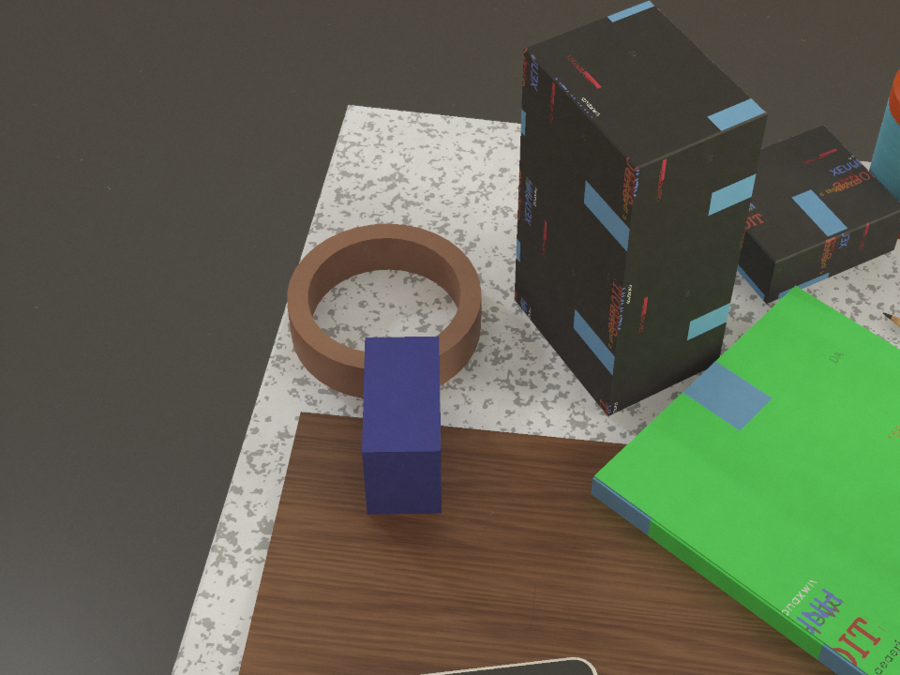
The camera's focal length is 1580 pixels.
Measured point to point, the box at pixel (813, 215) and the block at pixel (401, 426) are two hundred fifty-four millimetres apart.
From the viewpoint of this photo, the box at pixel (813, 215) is eight hundred eight millimetres away.
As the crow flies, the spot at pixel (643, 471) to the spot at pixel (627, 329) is sixty-six millimetres.
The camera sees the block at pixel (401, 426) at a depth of seven hundred millimetres.
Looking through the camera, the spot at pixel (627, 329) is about seven hundred twenty millimetres away.
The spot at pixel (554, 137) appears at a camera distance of six hundred ninety-five millimetres.
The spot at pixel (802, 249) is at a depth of seven hundred ninety-two millimetres.
